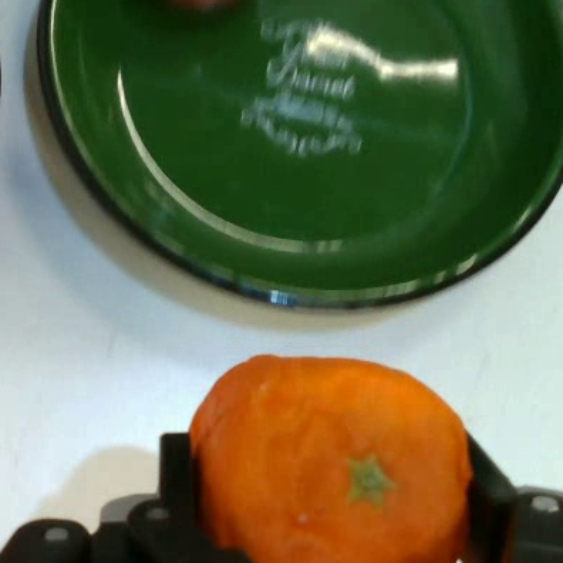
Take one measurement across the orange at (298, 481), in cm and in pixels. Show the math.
True span: about 4.7 cm
Edges: (201, 481), (469, 481)
Span in pixels = 469 - 201 = 268 px
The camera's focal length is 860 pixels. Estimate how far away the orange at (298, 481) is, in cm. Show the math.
Depth = focal length * true span / span in pixels = 860 * 4.7 / 268 = 15.1 cm
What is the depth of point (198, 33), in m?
0.382
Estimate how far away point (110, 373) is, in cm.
34.4
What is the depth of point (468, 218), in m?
0.362
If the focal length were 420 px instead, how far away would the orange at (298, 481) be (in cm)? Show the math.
Depth = focal length * true span / span in pixels = 420 * 4.7 / 268 = 7.4 cm
